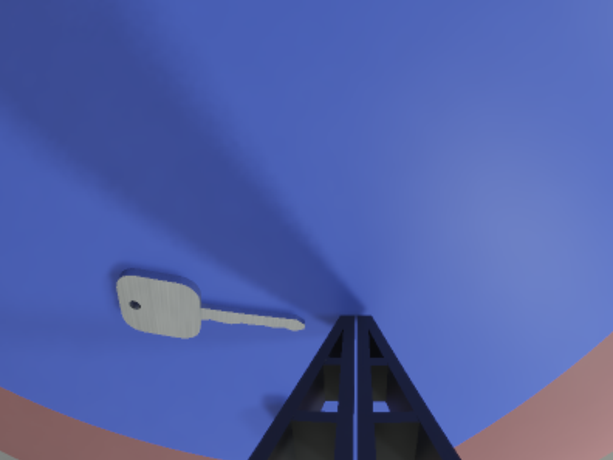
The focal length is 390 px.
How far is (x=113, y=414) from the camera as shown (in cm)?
16.8

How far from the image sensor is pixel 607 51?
7.0 cm

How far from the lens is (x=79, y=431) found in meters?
0.189

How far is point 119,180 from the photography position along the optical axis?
0.090 meters

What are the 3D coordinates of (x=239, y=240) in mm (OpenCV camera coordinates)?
(-18, 3, 103)

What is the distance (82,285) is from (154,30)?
0.270 ft

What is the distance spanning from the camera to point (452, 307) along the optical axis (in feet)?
0.407

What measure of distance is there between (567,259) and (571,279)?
0.013m

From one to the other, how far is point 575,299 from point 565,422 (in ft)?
0.582

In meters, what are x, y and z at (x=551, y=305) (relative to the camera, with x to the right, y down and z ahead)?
(0.093, 0.031, 0.129)

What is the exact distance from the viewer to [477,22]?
0.069m

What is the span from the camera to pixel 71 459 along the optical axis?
0.745ft

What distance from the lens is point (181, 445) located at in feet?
0.623
